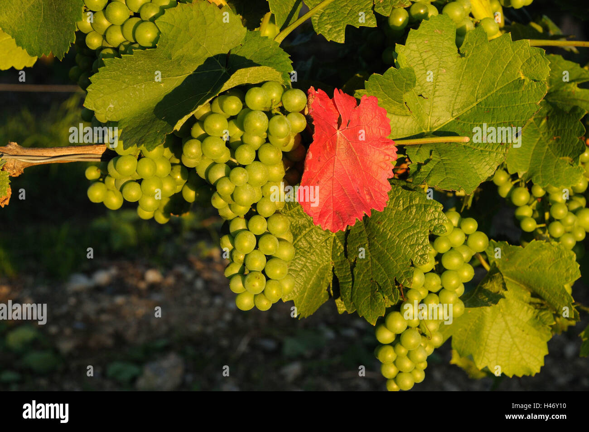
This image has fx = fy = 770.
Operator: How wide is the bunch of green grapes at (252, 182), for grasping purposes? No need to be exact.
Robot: 75 millimeters
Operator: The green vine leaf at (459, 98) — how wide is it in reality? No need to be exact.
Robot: 112 millimeters
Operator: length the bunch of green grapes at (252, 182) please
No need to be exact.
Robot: 146 millimeters
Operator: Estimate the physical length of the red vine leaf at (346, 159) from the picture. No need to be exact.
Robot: 89 millimeters
